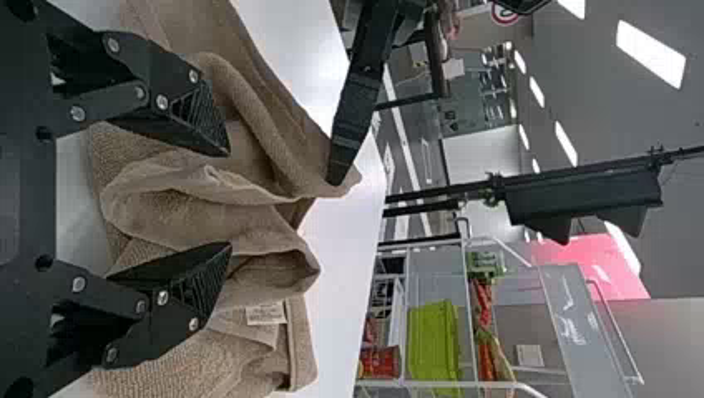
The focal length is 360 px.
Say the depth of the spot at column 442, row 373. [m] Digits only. 1.35
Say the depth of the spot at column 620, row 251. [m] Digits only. 2.36
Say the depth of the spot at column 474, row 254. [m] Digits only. 1.78
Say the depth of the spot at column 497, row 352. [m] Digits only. 1.35
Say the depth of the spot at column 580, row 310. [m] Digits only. 1.60
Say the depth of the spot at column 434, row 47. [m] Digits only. 1.77
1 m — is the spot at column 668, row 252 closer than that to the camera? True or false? false
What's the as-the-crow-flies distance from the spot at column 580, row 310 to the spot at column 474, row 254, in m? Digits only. 0.51
